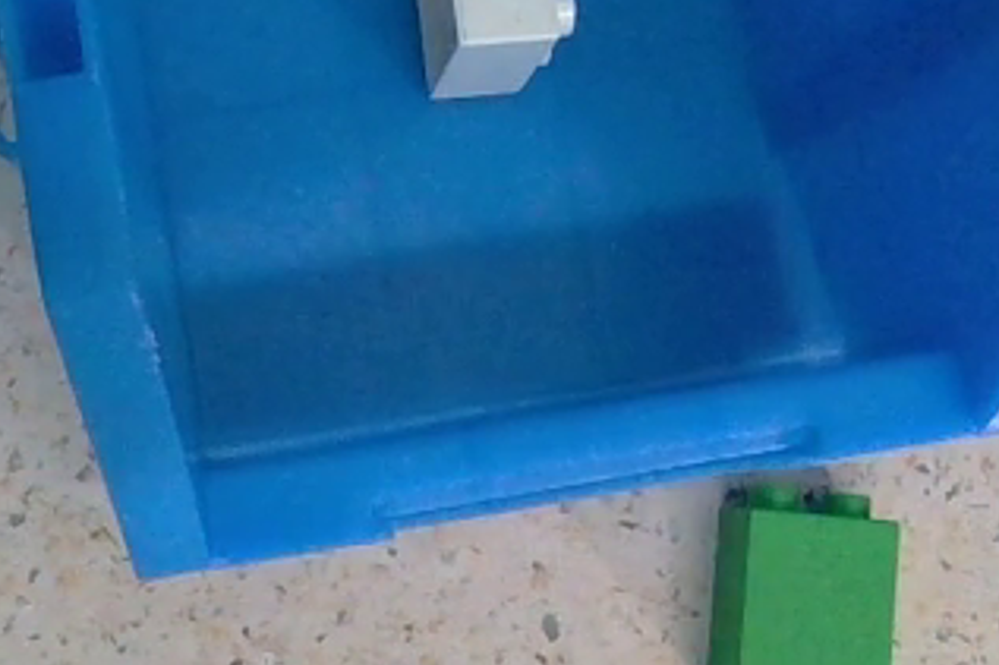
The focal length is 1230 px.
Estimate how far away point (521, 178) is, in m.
0.25
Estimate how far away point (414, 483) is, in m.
0.20
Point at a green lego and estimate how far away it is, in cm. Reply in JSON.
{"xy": [802, 600], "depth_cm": 24.1}
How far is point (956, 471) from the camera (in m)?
0.26
